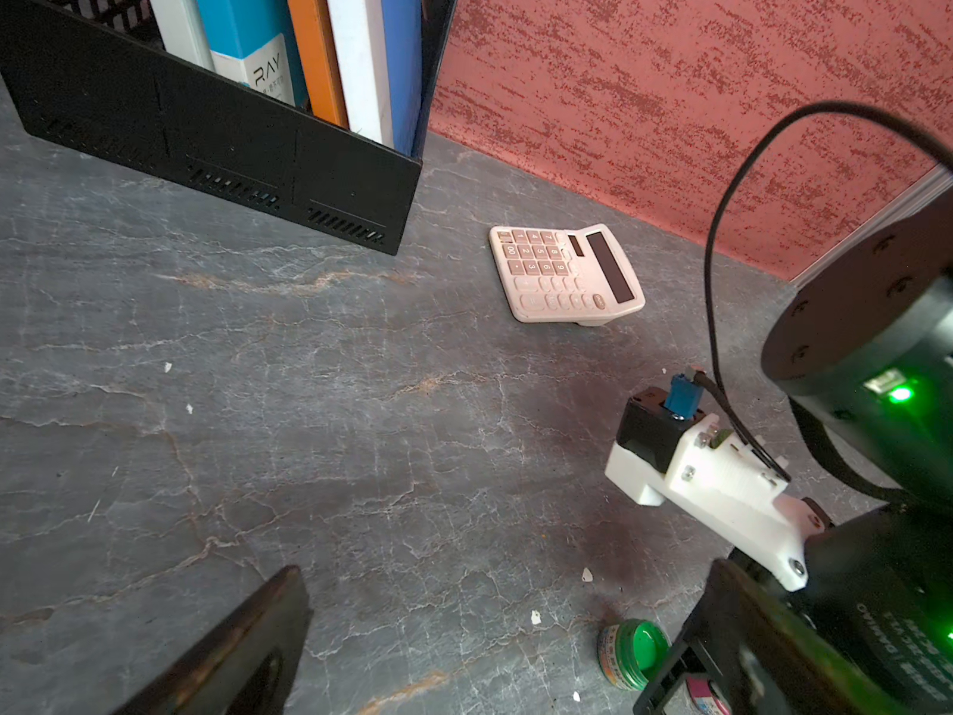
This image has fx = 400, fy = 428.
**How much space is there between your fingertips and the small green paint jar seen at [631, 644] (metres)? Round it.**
Looks like 0.19 m.

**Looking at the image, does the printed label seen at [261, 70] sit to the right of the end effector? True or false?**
false

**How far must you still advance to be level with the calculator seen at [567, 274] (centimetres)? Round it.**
35 cm more.

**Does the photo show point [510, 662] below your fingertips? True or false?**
True.

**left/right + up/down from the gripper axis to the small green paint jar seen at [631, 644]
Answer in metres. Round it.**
Move the gripper 0.07 m right and 0.16 m down.

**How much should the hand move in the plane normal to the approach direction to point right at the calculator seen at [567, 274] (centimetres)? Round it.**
The sideways and vertical offset from the gripper's axis to the calculator seen at [567, 274] is 6 cm right and 3 cm down.

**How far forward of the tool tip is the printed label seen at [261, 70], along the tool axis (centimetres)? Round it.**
About 26 cm.

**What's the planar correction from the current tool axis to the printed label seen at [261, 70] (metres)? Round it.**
The alignment correction needed for the printed label seen at [261, 70] in the gripper frame is 0.16 m left and 0.13 m up.

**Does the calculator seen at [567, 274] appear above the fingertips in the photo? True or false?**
True.

